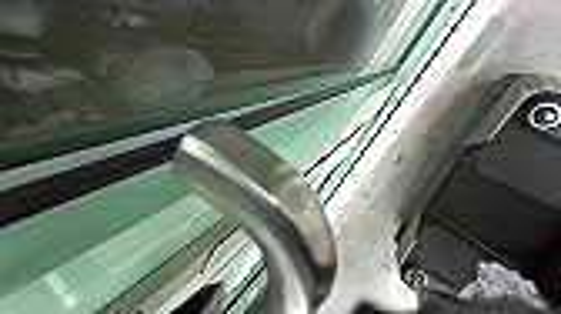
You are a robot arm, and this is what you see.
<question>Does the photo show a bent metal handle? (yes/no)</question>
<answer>yes</answer>
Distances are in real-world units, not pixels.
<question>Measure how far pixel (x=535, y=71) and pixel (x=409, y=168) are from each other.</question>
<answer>0.437 m</answer>
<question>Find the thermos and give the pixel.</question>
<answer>not in this picture</answer>
